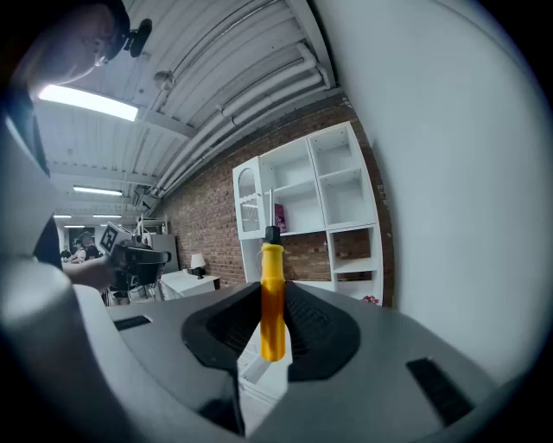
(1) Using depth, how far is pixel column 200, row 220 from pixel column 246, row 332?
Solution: Around 2.233 m.
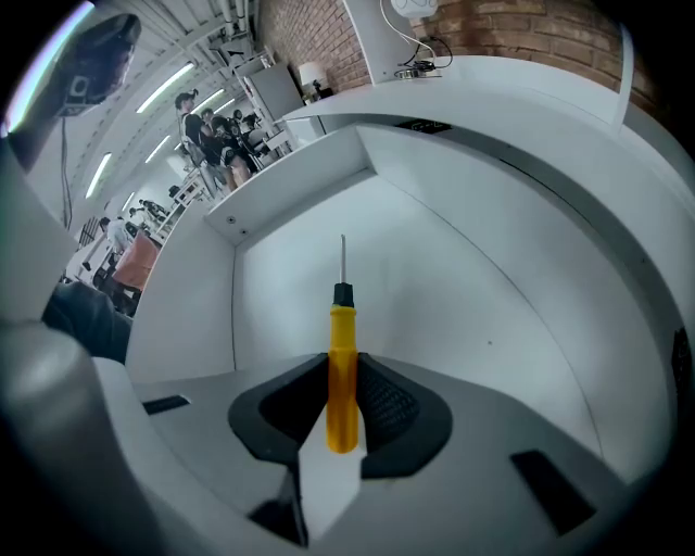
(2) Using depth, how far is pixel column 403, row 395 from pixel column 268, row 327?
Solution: Around 0.165 m.
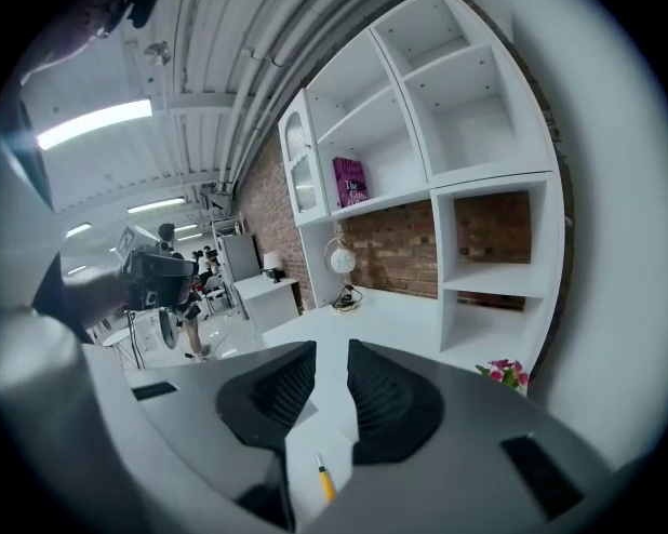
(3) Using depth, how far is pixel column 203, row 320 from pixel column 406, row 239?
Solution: Around 3.962 m.
